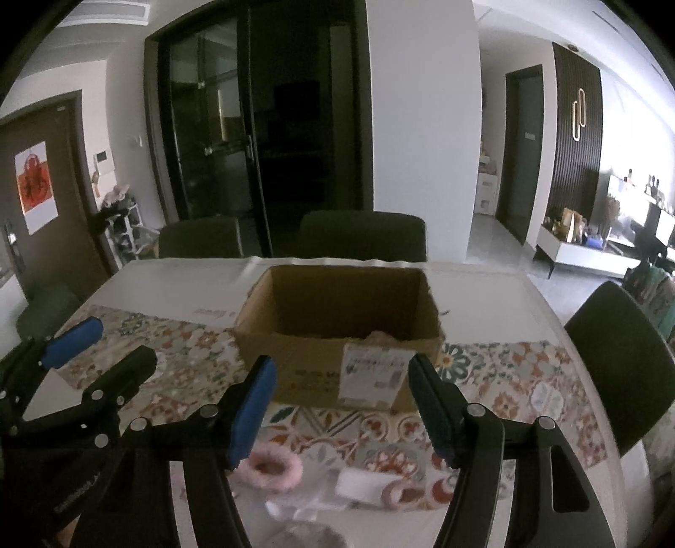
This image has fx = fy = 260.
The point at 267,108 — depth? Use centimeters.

~126.4cm

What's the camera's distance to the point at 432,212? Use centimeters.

~138.6cm

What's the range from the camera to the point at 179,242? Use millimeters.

~793mm

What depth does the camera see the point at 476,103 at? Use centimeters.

~97.4cm

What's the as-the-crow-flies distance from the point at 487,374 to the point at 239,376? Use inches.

~16.4in

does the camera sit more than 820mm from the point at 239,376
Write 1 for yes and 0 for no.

0

